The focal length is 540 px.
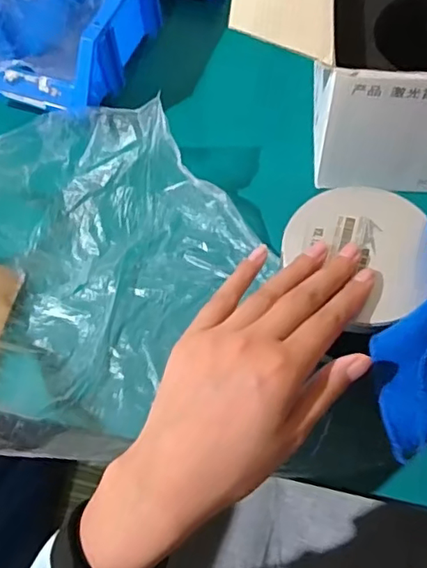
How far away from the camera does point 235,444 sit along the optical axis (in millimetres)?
264

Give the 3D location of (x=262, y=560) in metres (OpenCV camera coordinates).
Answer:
(0.048, 0.270, 0.531)

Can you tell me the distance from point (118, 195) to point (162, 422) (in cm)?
22.7

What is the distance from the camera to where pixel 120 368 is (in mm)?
394

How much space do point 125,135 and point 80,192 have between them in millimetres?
60

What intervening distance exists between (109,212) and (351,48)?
224 millimetres

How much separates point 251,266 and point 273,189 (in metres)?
0.156

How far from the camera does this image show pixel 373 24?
1.320 ft

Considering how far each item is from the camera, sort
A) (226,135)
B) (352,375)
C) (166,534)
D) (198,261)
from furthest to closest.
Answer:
1. (226,135)
2. (198,261)
3. (352,375)
4. (166,534)

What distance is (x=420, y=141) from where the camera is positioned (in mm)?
395

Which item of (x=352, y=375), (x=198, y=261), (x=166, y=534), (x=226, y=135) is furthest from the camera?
(x=226, y=135)

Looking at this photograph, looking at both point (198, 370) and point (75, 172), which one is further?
point (75, 172)

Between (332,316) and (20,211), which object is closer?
(332,316)

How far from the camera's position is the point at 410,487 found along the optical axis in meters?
0.348

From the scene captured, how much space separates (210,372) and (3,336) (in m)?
0.200

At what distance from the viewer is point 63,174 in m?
0.442

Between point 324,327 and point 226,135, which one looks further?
point 226,135

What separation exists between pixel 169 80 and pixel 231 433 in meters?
0.424

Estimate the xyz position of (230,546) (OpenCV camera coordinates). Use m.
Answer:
(0.016, 0.252, 0.523)

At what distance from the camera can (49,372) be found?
0.392m

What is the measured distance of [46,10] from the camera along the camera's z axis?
0.522 metres

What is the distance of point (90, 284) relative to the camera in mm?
415

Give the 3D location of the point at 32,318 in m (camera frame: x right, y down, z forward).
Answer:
(-0.138, 0.026, 0.417)
